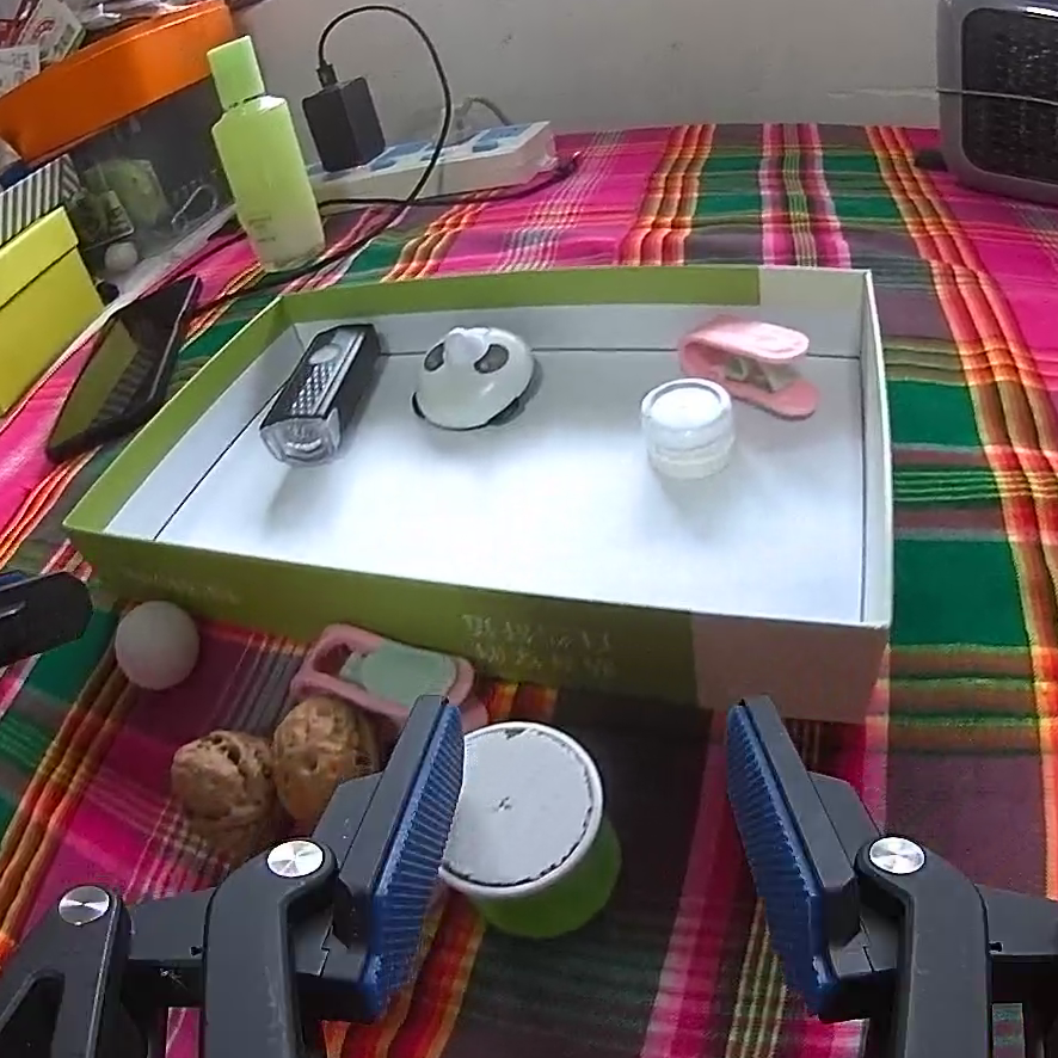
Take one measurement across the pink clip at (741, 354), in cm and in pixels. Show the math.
Actual size ≈ 4.2 cm
Opposite edges: (689, 334), (810, 382)
Size in the image = sqrt((810 - 689)^2 + (382 - 334)^2) = 130 px
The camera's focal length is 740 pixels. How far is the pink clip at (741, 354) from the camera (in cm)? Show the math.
Depth = focal length * actual size / size in the image = 740 * 4.2 / 130 = 23.9 cm
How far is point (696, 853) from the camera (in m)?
0.138
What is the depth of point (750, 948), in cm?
12.2
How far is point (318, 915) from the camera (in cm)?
7.2
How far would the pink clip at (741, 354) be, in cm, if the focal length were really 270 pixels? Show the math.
Depth = focal length * actual size / size in the image = 270 * 4.2 / 130 = 8.7 cm
